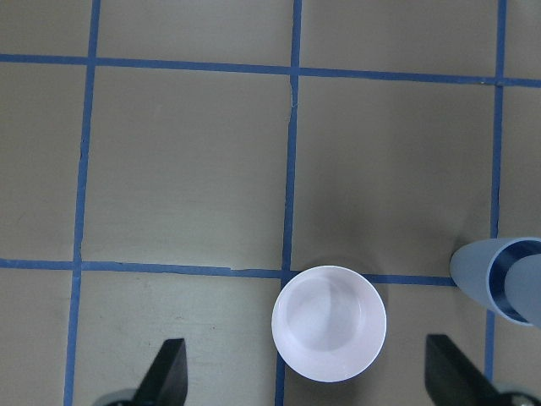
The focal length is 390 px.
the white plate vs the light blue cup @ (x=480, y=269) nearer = The light blue cup.
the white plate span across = 11.9 cm.
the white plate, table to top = 4.1 cm.
